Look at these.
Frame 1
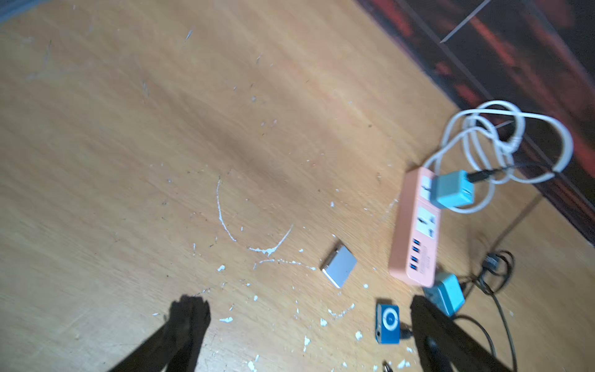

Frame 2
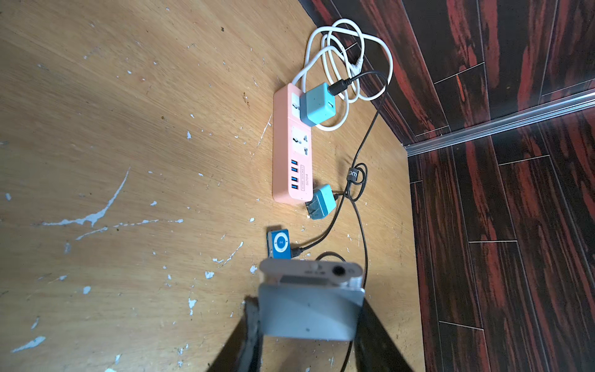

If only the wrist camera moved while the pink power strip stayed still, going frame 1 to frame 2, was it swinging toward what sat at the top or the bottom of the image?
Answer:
the bottom
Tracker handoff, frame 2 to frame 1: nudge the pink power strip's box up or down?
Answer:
down
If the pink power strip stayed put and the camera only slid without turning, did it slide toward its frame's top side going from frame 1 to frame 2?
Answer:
no
